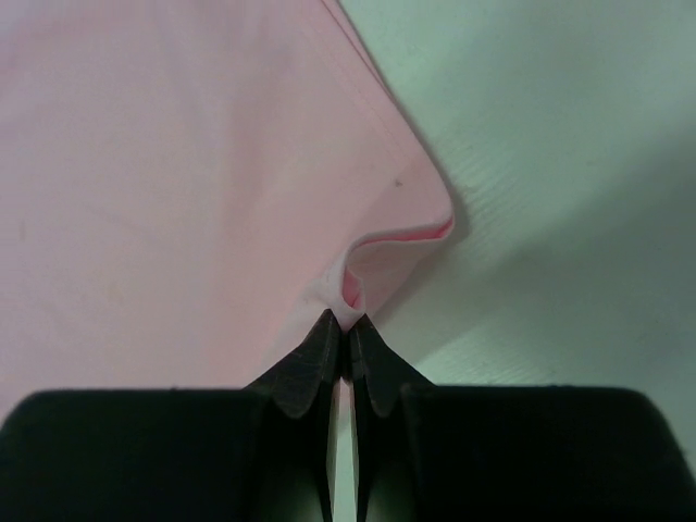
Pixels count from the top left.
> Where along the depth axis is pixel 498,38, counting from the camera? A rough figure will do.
18 centimeters
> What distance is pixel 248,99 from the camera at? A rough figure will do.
23 centimeters
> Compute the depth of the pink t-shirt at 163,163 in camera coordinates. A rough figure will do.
26 centimeters
